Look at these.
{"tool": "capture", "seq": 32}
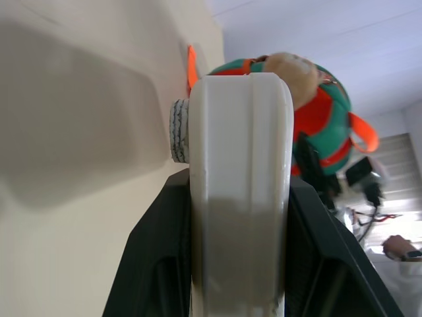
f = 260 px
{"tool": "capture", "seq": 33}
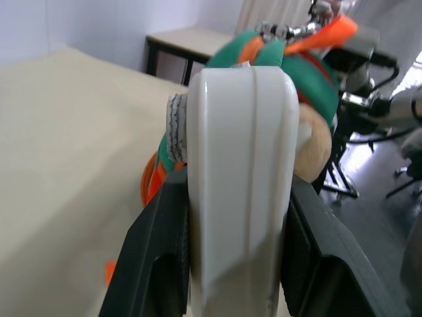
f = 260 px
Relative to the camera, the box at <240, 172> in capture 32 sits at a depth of 0.069m.
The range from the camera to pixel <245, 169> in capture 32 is 0.068m.
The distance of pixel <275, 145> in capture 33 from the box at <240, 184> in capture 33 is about 0.013m.
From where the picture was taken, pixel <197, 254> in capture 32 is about 0.070m away.
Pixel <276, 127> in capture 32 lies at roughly 0.069m from the camera.
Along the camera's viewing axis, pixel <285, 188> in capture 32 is 0.068m out.
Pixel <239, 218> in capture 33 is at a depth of 0.065m.
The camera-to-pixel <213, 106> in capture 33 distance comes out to 0.064m.
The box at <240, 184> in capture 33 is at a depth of 0.064m.
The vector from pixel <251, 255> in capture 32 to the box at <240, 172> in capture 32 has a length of 0.022m.
